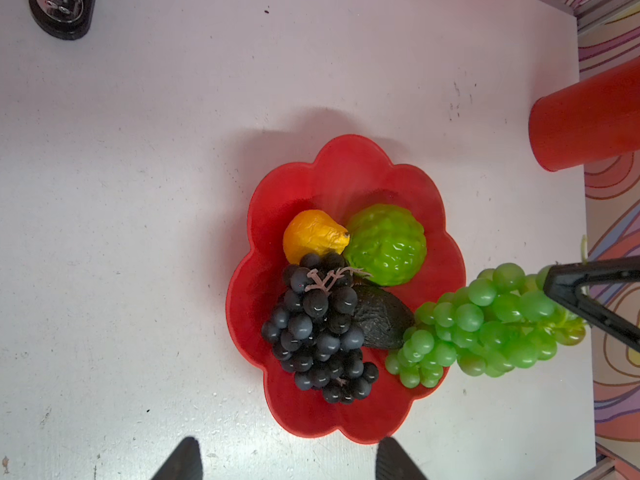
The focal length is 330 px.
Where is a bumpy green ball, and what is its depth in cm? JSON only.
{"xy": [387, 247], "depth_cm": 28.4}
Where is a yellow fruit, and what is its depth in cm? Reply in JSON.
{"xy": [312, 233], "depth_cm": 27.0}
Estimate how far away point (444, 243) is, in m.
0.340
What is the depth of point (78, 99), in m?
0.245
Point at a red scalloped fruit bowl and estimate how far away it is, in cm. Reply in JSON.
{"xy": [351, 178], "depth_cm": 31.4}
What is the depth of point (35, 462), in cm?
23.3
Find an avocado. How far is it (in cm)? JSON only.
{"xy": [384, 317], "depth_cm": 28.9}
